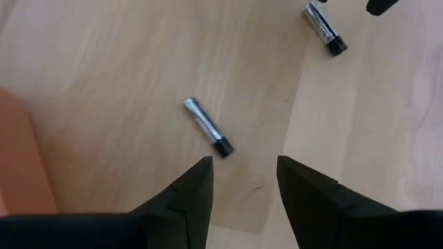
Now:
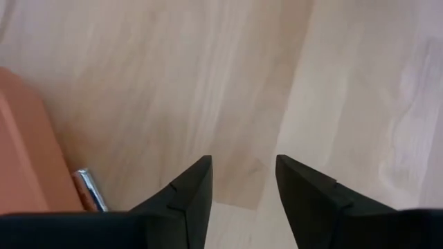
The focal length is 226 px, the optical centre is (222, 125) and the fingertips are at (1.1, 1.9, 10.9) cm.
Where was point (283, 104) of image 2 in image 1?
[288, 113]
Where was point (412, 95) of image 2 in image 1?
[428, 103]
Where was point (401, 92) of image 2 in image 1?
[416, 98]
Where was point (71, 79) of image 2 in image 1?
[60, 92]
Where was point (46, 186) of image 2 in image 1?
[14, 206]
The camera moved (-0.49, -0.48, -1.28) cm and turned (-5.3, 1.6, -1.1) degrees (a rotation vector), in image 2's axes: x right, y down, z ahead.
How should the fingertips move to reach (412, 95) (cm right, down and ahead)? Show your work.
Match in image 1: (428, 103)
Lens distortion: small
Corrected for the turn = (428, 103) rotated by (5.3, -1.6, 1.1) degrees = (420, 86)
Disparity in y = 86 - 95 = -9 px, too small to triangulate
Depth: about 18.8 cm
Right of the camera: about 16.0 cm
Down from the camera: about -2.5 cm
From the fingertips = (right, down, depth) - fingertips = (16.0, -2.5, 18.8) - (1.1, 1.9, 10.9) = (14.9, -4.4, 7.9) cm
Between the fingers? no
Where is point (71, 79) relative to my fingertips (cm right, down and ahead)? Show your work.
Match in image 1: (60, 92)
Lens distortion: small
Corrected for the turn = (60, 92) rotated by (5.3, -1.6, 1.1) degrees = (48, 66)
Disparity in x = 48 - 71 = -23 px
Pixels from centre = 48 - 222 = -174 px
Depth = (focal length * move right - pixels from centre * move ahead) / disparity = (226 * (-0.49) - (-174) * (-1.28)) / (-23) = (-110.74 - 222.72) / (-23) = -333.46 / (-23) = 14.5 cm
Right of the camera = (x - centre x) * depth / focal length = (71 - 222) * 14.5 / 226 = -9.7 cm
Down from the camera = (y - centre y) * depth / focal length = (79 - 125) * 14.5 / 226 = -3.0 cm
From the fingertips = (right, down, depth) - fingertips = (-9.7, -3.0, 14.5) - (1.1, 1.9, 10.9) = (-10.8, -4.9, 3.6) cm
Between the fingers? no
